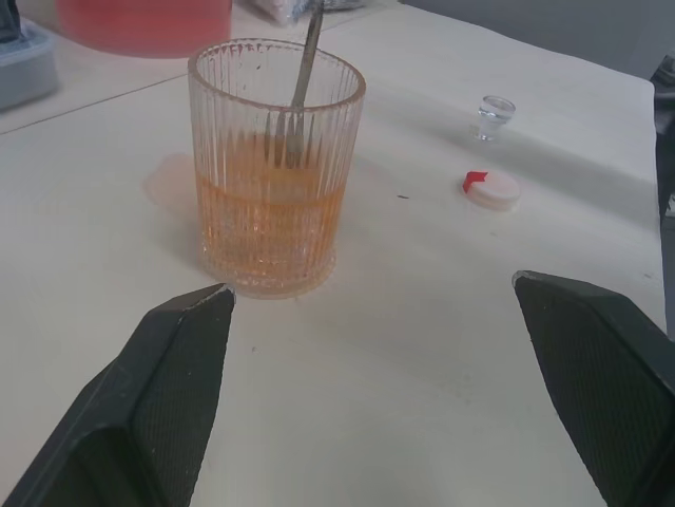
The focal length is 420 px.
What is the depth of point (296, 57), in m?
0.188
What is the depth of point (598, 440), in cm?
7.1
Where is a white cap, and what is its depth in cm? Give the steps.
Location: (490, 189)
Opposite edges: (466, 180), (519, 197)
Size in the image = √((519 − 466)² + (197 − 180)²) = 56 px
Actual size ≈ 3.8 cm
Distance from the camera = focal length × actual size / size in the image = 420 × 3.8 / 56 = 28.5 cm
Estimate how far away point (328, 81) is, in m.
0.187
